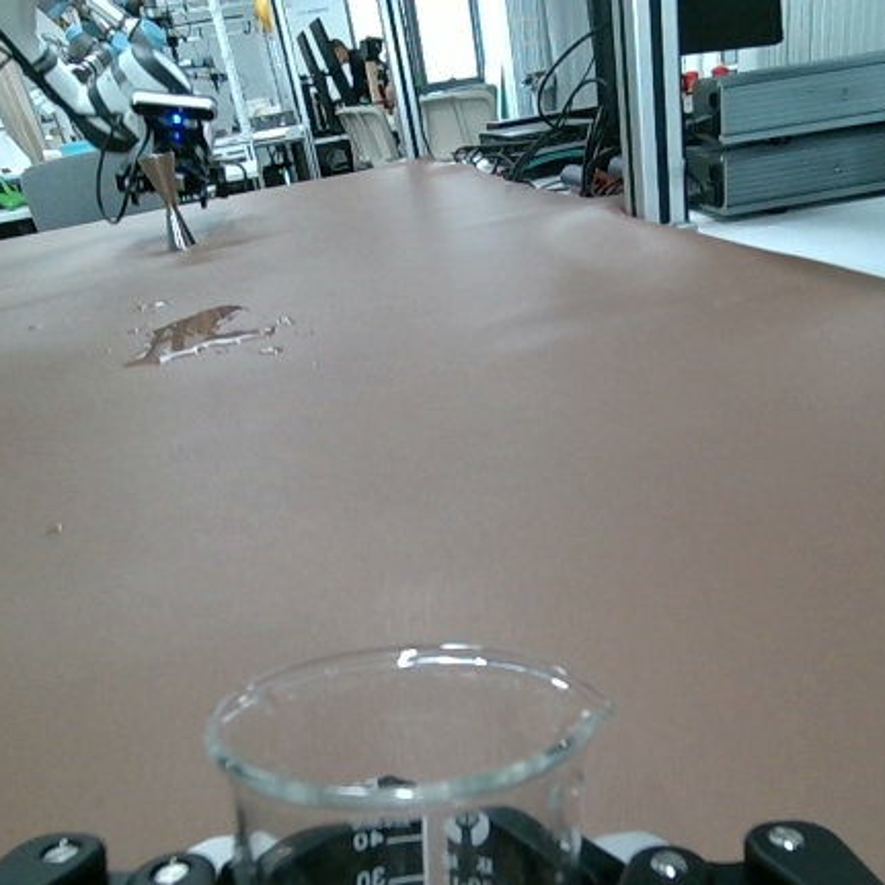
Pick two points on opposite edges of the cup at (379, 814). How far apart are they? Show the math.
Real size: about 4.6 cm
Endpoints: (237, 816), (578, 813)
Apparent size = sqrt((578 - 237)^2 + (816 - 813)^2) = 341 px
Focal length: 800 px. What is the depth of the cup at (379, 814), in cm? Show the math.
Distance = focal length * real size / apparent size = 800 * 4.6 / 341 = 10.8 cm
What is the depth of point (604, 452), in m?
0.334
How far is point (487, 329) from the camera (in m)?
0.512
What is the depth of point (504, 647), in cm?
23.1
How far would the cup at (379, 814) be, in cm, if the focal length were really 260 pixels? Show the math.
Distance = focal length * real size / apparent size = 260 * 4.6 / 341 = 3.5 cm
